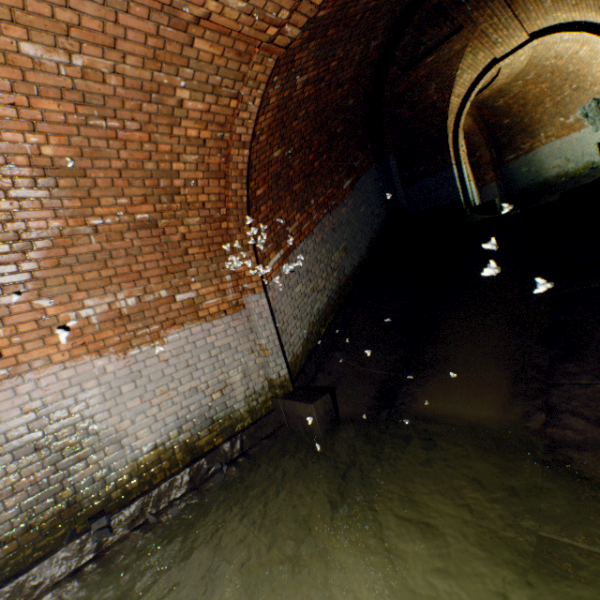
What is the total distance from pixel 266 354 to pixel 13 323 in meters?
2.76

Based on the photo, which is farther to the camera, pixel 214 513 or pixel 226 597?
pixel 214 513

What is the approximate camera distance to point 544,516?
2312mm

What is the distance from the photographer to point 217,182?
3.92 metres

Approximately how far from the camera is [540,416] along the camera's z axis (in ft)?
9.67

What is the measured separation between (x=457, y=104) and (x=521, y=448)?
11.3 metres

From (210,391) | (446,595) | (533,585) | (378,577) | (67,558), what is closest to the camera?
(533,585)

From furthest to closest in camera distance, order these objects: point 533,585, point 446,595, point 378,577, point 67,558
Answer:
1. point 67,558
2. point 378,577
3. point 446,595
4. point 533,585

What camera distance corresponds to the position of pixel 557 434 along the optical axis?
105 inches

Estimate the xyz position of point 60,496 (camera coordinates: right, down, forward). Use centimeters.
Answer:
(-231, 190, 289)

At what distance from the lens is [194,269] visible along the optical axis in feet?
13.1

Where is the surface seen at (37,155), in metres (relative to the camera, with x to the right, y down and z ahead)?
(-2.31, -1.27, 2.64)

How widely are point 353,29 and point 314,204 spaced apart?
270cm

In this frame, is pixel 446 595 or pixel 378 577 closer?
pixel 446 595

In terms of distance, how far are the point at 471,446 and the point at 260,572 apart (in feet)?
7.68

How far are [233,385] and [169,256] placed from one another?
6.35ft

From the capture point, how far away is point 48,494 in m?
2.84

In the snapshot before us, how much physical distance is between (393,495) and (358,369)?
1.89 meters

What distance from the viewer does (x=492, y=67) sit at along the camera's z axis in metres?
9.41

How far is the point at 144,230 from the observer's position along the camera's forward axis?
3.51 m

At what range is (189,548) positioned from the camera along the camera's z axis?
2.96 metres

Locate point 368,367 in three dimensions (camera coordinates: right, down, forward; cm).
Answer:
(109, 107, 474)

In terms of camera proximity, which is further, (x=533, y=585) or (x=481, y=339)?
(x=481, y=339)
